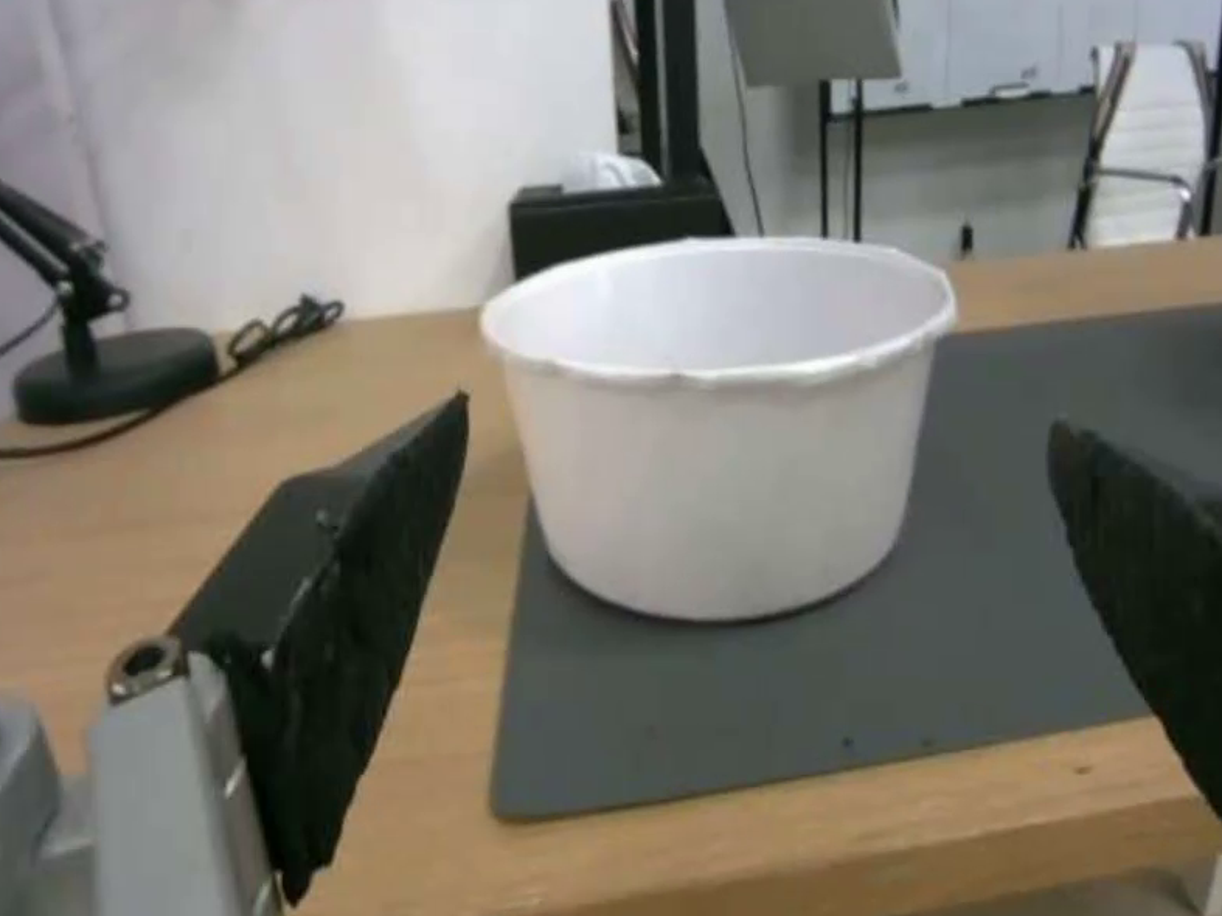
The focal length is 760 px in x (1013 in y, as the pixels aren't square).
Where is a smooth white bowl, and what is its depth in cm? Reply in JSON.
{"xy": [721, 395], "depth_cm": 27.1}
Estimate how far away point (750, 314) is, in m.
0.463
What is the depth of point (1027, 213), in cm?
318.9
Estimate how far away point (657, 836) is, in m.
0.241
